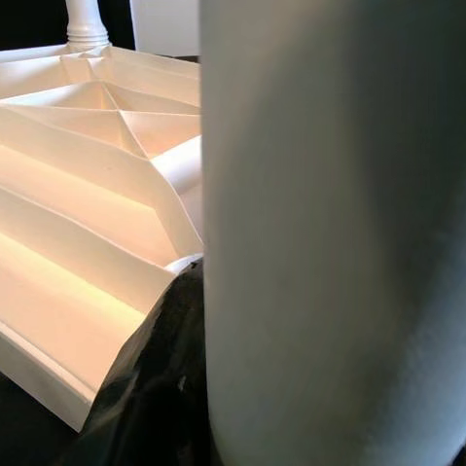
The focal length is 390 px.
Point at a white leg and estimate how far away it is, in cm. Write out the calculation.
Position in the image: (88, 33)
Edges: (68, 26), (100, 20)
Apparent size = sqrt((100 - 68)**2 + (26 - 20)**2) = 33 px
True size ~ 3.5 cm
Depth = focal length * true size / apparent size = 390 * 3.5 / 33 = 41.4 cm
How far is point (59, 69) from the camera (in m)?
0.388
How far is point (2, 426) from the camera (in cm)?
12.7
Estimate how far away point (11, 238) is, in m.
0.174
